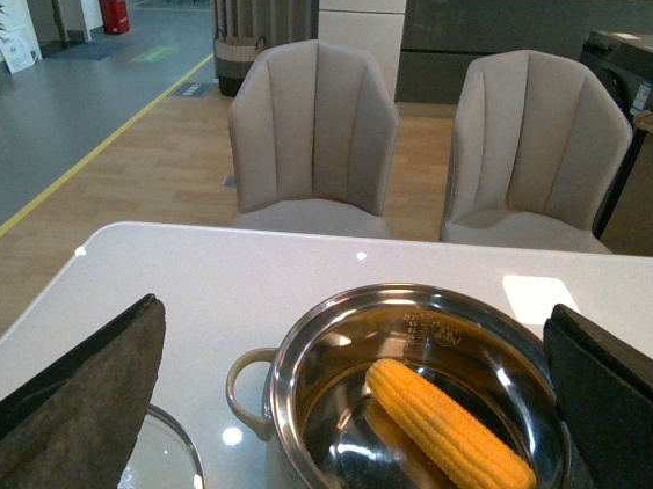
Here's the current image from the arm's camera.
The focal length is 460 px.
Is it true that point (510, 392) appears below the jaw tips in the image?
Yes

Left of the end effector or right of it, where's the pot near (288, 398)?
Left

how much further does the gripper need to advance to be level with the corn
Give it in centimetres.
About 15.9 cm

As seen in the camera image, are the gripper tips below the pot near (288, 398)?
No

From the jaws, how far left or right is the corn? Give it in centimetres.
Right 10.7 cm

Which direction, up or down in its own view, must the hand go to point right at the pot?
Down

